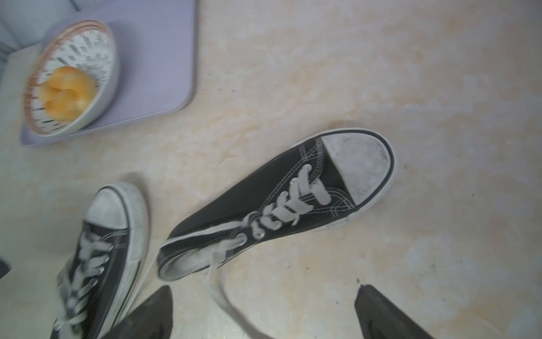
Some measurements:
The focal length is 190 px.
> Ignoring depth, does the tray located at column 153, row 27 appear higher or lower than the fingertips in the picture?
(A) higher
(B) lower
A
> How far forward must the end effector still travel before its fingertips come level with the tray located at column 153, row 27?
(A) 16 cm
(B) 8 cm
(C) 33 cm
C
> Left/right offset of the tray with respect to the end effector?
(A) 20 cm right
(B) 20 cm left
B
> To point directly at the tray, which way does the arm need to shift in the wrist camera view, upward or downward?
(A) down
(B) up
B
